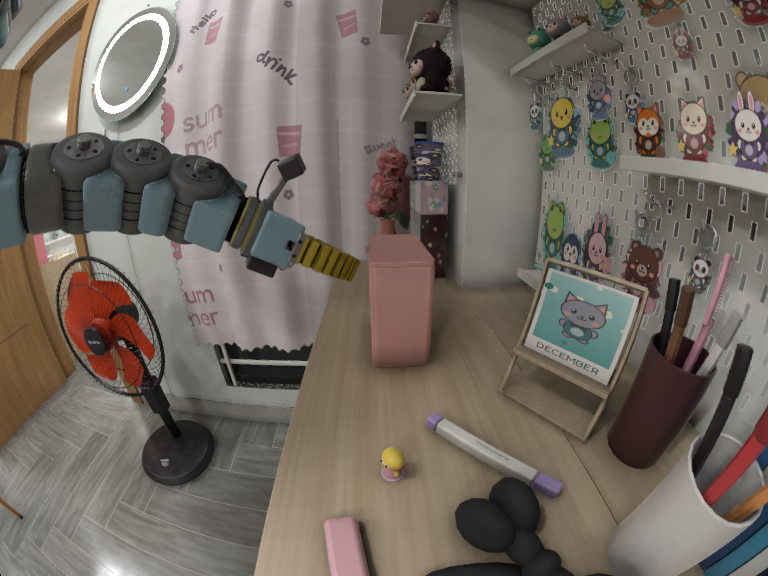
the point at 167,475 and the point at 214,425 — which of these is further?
the point at 214,425

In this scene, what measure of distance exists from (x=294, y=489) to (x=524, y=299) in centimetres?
50.6

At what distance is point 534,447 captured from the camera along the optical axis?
0.213m

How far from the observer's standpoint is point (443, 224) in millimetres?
602

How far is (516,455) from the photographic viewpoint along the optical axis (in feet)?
0.684

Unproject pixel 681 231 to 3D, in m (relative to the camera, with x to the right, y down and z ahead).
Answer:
(0.337, -0.064, 0.197)

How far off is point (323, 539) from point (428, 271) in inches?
10.34

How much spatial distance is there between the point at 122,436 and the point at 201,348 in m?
0.726

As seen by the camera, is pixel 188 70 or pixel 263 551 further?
pixel 188 70

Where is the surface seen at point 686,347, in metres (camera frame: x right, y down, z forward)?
(0.284, 0.056, 0.159)

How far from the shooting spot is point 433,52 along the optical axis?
397 mm

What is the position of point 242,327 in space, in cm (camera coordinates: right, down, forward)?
(-47.6, 13.3, 88.5)

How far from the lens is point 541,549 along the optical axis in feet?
0.351

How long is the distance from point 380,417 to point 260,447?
1018mm

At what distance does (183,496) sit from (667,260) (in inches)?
56.06

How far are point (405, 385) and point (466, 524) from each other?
18.5 cm

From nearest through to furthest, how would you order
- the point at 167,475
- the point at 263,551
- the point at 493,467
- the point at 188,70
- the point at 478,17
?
the point at 263,551 < the point at 493,467 < the point at 478,17 < the point at 188,70 < the point at 167,475

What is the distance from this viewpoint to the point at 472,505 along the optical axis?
0.473 feet

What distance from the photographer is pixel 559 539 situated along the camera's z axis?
0.406 ft

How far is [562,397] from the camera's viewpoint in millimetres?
262

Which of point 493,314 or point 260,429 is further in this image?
point 260,429

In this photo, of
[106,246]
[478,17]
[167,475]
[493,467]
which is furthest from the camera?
[106,246]

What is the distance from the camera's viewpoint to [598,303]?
215 millimetres
